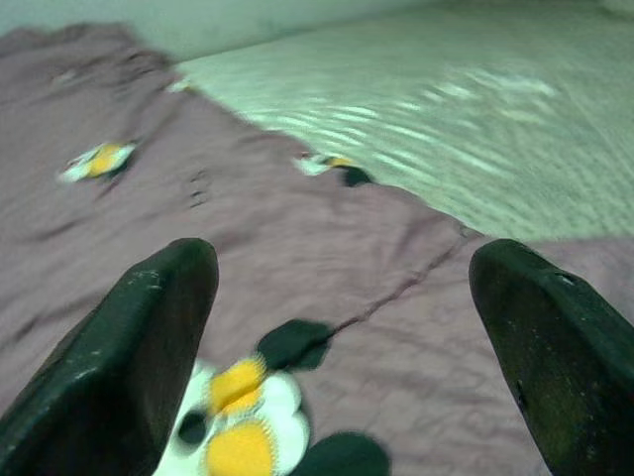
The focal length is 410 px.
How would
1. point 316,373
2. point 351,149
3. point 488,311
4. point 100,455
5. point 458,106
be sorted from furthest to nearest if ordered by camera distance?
1. point 458,106
2. point 351,149
3. point 316,373
4. point 488,311
5. point 100,455

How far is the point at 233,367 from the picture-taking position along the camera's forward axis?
241 mm

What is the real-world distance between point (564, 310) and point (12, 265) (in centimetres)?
45.4

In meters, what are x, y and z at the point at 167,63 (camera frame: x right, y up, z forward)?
(-0.377, 0.428, 0.992)

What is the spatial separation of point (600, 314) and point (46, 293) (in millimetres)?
376

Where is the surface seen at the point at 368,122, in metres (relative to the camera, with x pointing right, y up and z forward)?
(0.073, 0.173, 0.607)

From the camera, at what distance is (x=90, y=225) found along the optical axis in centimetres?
42.0

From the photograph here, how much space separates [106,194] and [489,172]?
0.45 meters

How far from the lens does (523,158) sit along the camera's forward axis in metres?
0.46

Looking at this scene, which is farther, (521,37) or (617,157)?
(521,37)

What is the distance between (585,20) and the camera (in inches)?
39.08

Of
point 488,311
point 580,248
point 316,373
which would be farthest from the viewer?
point 580,248

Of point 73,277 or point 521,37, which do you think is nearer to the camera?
point 73,277

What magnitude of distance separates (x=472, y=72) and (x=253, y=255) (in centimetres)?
62.1

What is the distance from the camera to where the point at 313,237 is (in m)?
0.33

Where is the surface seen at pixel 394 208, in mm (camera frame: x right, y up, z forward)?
(65, 24, 349)

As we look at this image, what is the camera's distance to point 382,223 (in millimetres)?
332

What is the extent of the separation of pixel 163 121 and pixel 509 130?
0.52 metres

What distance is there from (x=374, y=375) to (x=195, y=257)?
16.5cm

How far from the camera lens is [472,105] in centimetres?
61.3

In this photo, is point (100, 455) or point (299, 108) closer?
point (100, 455)

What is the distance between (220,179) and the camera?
1.496 ft

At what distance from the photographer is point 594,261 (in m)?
0.31
